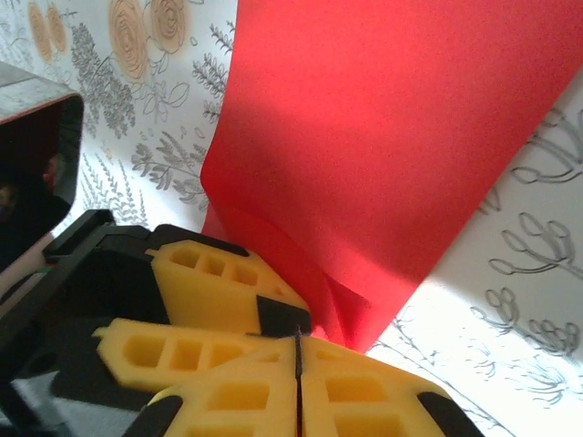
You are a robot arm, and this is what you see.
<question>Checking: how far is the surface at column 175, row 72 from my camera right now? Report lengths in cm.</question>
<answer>15.6 centimeters</answer>
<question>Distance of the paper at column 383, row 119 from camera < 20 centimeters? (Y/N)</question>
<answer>Y</answer>
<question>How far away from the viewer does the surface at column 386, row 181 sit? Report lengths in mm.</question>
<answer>100 millimeters</answer>
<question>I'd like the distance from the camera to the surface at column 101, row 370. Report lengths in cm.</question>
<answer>9.0 centimeters</answer>
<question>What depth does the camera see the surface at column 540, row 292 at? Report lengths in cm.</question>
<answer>8.2 centimeters</answer>
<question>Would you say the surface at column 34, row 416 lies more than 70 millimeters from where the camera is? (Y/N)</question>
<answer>Y</answer>
